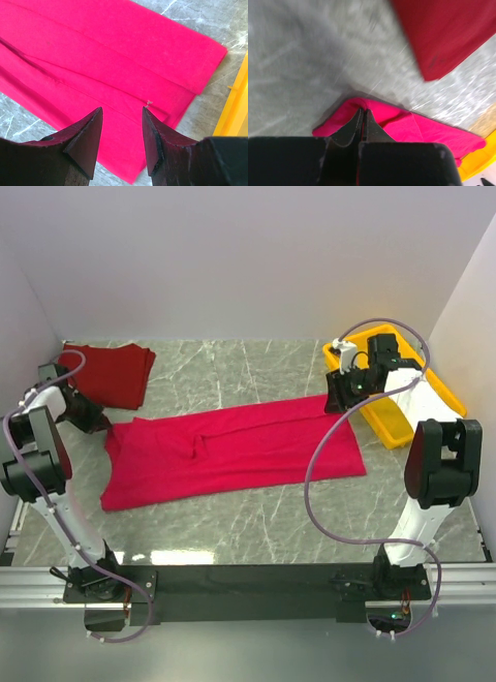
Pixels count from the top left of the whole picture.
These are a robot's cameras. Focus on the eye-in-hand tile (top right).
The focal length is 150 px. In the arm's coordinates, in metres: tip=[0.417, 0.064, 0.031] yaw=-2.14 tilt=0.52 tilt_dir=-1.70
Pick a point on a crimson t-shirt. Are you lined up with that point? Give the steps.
Crimson t-shirt: at (422, 128)
Going straight down, the gripper lands at: (360, 104)
Error right in the picture ≈ 0.119 m
Error up in the picture ≈ -0.109 m
Picture right, in the arm's axes = (cos(yaw), sin(yaw)) = (cos(-2.14), sin(-2.14)) = (-0.539, -0.842)
Picture up, in the arm's axes = (-sin(yaw), cos(yaw)) = (0.842, -0.539)
Move = error right * picture right + error up * picture up = 0.119 * (-0.539, -0.842) + (-0.109) * (0.842, -0.539) = (-0.156, -0.041) m
Target = tip + move = (0.417, 0.064) + (-0.156, -0.041) = (0.261, 0.023) m
Distance to move = sqrt((-0.156)^2 + (-0.041)^2) = 0.161 m
Lined up (within 0.02 m)? 0.161 >= 0.02, so no
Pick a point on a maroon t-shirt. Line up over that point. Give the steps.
Maroon t-shirt: at (441, 34)
Going straight down, the gripper lands at: (360, 104)
Error right in the picture ≈ 0.080 m
Error up in the picture ≈ 0.063 m
Picture right, in the arm's axes = (cos(yaw), sin(yaw)) = (cos(-2.14), sin(-2.14)) = (-0.539, -0.842)
Picture up, in the arm's axes = (-sin(yaw), cos(yaw)) = (0.842, -0.539)
Move = error right * picture right + error up * picture up = 0.080 * (-0.539, -0.842) + 0.063 * (0.842, -0.539) = (0.010, -0.101) m
Target = tip + move = (0.417, 0.064) + (0.010, -0.101) = (0.427, -0.037) m
Distance to move = sqrt(0.010^2 + (-0.101)^2) = 0.101 m
Lined up before moving (within 0.02 m)? 0.101 >= 0.02, so no
